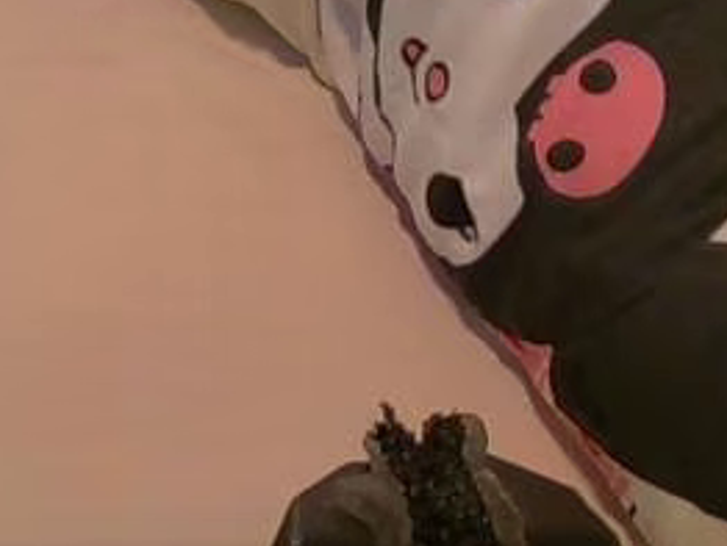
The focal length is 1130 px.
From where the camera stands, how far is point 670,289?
0.934 feet

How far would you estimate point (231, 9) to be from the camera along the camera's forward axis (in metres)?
0.44

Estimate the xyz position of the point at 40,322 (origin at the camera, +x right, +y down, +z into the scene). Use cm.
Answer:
(-10.7, 1.7, 36.7)

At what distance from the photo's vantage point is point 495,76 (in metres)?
0.32

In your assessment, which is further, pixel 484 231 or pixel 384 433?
pixel 484 231

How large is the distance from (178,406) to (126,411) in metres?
0.02

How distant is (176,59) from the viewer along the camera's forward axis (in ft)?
1.40

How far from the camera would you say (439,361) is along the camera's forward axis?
34.6 cm

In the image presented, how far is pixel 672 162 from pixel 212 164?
170 mm

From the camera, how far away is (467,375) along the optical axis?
0.34 metres

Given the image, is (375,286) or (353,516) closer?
(353,516)

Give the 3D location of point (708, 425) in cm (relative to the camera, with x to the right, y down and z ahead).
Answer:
(8.4, 3.8, 27.7)

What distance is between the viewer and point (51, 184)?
0.40m

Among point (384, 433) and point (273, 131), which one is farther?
point (273, 131)

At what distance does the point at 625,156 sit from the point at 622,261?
0.087 ft

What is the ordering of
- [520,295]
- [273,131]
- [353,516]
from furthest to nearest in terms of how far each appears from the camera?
[273,131] > [520,295] > [353,516]

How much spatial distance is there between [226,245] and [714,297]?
0.544 feet

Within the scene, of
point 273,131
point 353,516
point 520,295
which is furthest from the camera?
point 273,131

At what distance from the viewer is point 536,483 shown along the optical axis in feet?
0.29

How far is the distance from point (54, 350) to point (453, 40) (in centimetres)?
15.8

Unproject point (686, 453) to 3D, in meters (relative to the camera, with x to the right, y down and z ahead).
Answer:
(0.080, 0.045, 0.280)

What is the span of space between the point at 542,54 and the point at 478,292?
0.07m

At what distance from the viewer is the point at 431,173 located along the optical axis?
33.8cm
